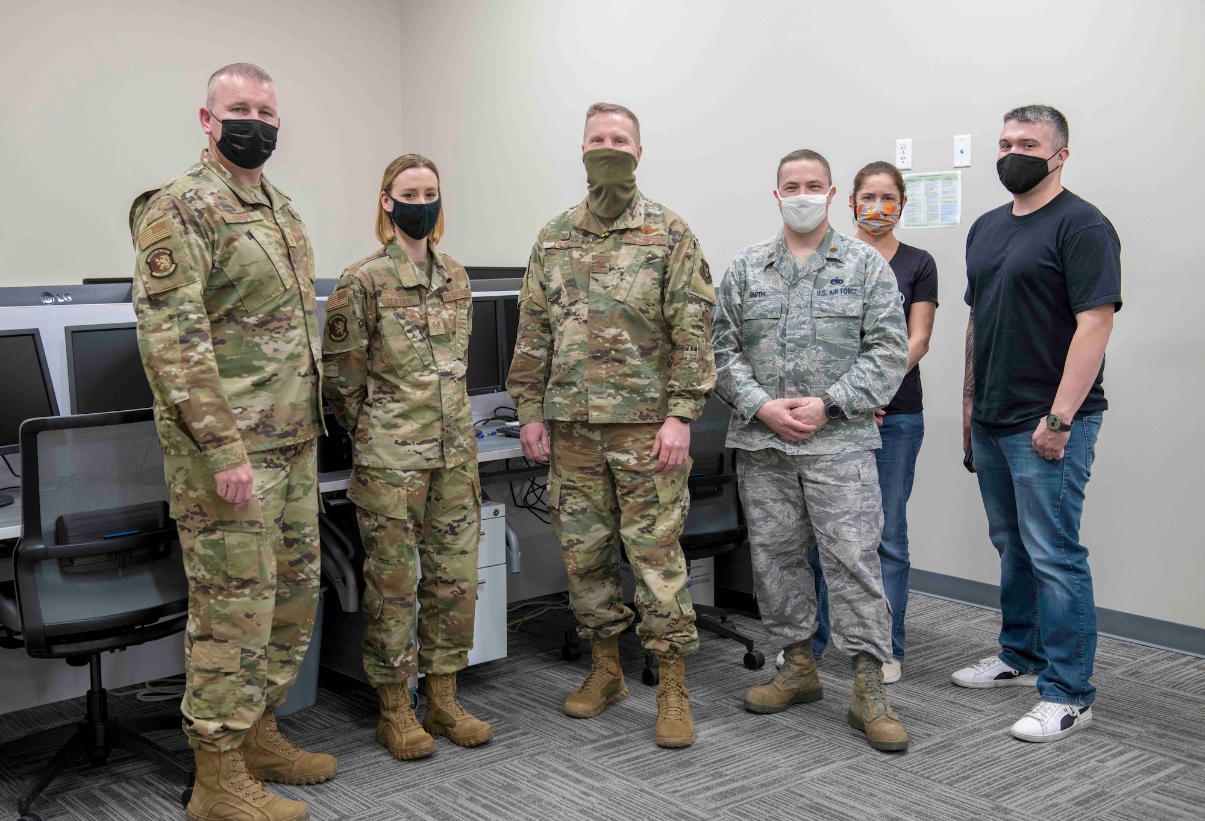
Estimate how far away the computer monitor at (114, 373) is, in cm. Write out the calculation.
Opposite edges: (109, 323), (109, 411)
Real size ≈ 21.7 cm
Size in the image = 411 - 323 = 88 px
Focal length ≈ 990 px
Distance from the camera = focal length × real size / size in the image = 990 × 21.7 / 88 = 244.1 cm
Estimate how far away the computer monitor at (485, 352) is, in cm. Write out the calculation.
Opposite edges: (485, 298), (485, 393)
Real size ≈ 30.7 cm
Size in the image = 393 - 298 = 95 px
Distance from the camera = focal length × real size / size in the image = 990 × 30.7 / 95 = 319.9 cm
